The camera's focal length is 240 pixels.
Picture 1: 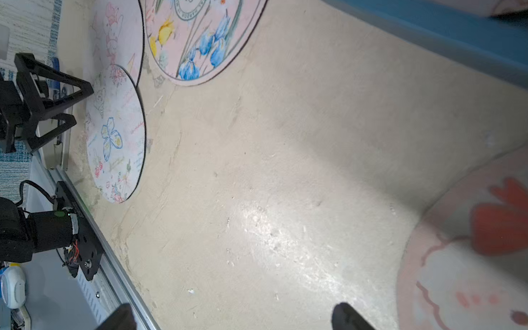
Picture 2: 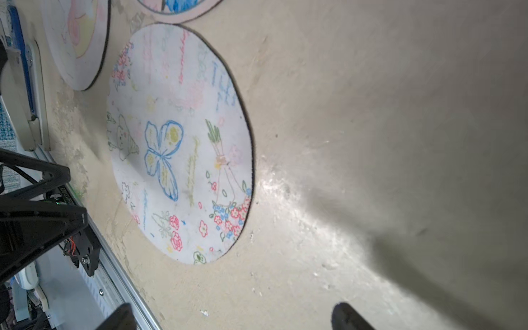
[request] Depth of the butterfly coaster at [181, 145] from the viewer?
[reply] About 17.7 cm.
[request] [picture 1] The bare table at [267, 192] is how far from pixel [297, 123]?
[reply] About 5.7 cm.
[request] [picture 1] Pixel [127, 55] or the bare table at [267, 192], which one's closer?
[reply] The bare table at [267, 192].
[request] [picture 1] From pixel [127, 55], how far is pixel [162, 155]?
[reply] About 14.4 cm.
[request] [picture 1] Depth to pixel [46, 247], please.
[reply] About 35.1 cm.
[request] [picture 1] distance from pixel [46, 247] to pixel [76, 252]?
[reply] About 4.5 cm.
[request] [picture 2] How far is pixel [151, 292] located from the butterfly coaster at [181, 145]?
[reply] About 16.8 cm.
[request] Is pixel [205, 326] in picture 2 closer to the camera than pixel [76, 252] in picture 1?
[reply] Yep.
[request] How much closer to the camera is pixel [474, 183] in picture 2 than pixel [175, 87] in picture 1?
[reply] 16.9 cm.
